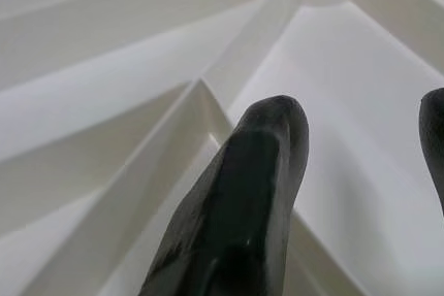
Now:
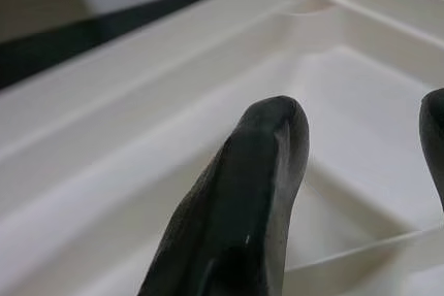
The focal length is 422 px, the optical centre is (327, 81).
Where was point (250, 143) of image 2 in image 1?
on the gripper
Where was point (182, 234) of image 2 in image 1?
on the gripper
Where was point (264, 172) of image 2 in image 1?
on the gripper
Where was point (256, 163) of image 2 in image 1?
on the gripper
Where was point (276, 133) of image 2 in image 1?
on the gripper
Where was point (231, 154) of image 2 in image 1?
on the gripper
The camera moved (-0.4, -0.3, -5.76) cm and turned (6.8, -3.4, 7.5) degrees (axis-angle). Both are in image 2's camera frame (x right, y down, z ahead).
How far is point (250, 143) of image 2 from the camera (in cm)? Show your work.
Match in image 1: it moves with the camera, so can't triangulate
Depth by eye ~ 7.2 cm
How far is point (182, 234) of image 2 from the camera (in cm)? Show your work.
Match in image 1: it moves with the camera, so can't triangulate
Depth by eye ~ 6.1 cm
